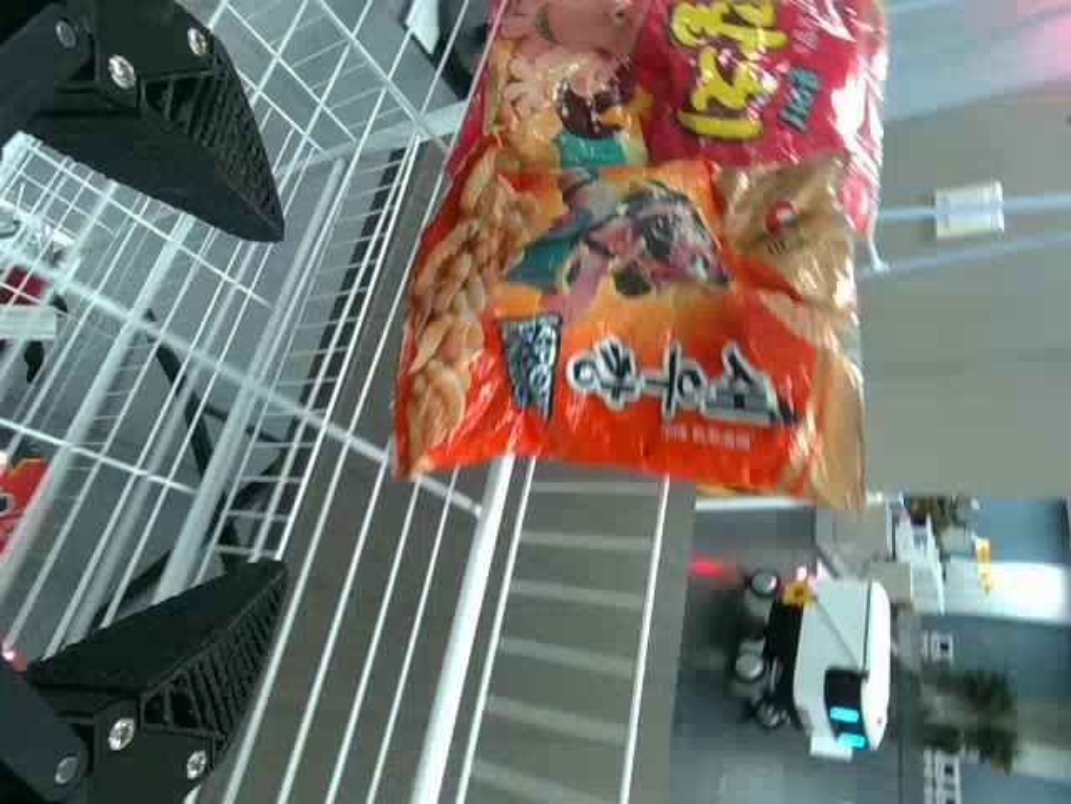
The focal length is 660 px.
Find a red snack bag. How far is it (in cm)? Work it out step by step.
Location: (753, 82)
Edge pixels: (643, 115), (877, 115)
Size in the image = 877 - 643 = 234 px
True size ≈ 10.6 cm
Distance = focal length · true size / size in the image = 660 · 10.6 / 234 = 29.9 cm
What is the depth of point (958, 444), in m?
1.515
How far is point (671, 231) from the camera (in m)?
0.268
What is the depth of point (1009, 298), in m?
1.239
